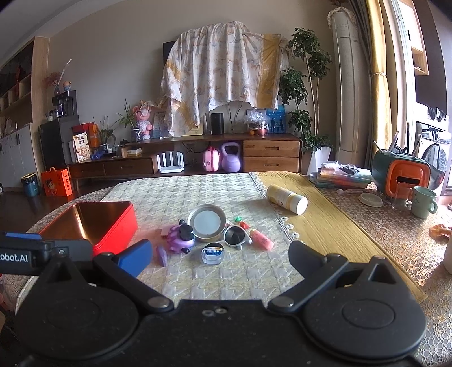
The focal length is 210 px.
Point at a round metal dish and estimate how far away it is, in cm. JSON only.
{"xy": [207, 222], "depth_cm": 40.9}
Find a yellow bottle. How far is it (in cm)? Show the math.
Pixel: (287, 199)
Endpoints: (282, 207), (290, 190)
Size in pixels = sqrt((290 - 282)**2 + (207 - 190)**2) = 19 px
True size ~ 4.5 cm
Depth = focal length * true size / size in pixels = 210 * 4.5 / 19 = 49.7 cm
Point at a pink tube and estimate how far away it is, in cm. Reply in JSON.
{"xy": [262, 240], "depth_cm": 37.8}
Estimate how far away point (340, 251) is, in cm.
34.1
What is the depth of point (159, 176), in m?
1.94
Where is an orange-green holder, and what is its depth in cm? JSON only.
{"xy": [401, 175], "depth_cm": 46.4}
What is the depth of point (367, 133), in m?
1.48
